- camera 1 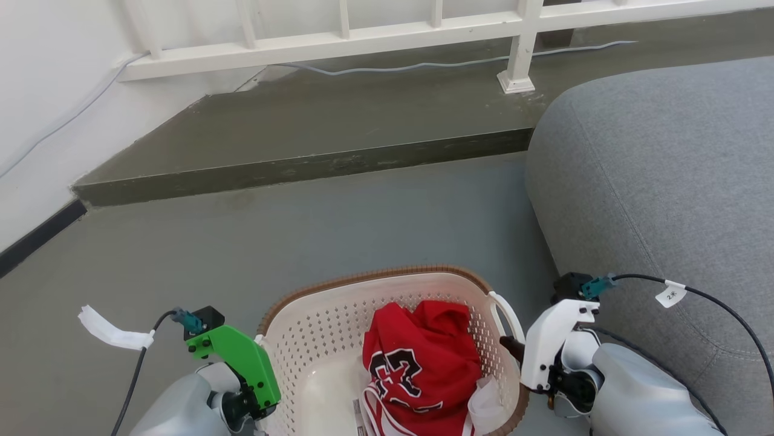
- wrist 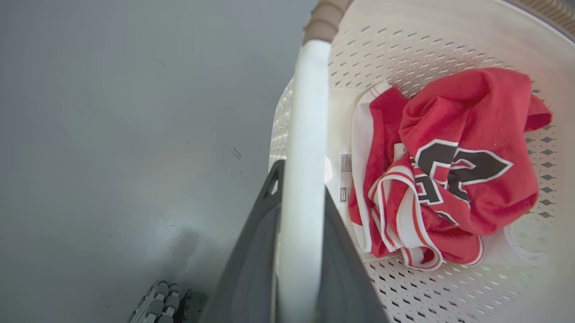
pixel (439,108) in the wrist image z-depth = 15 centimeters.
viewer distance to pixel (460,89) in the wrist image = 15 centimeters.
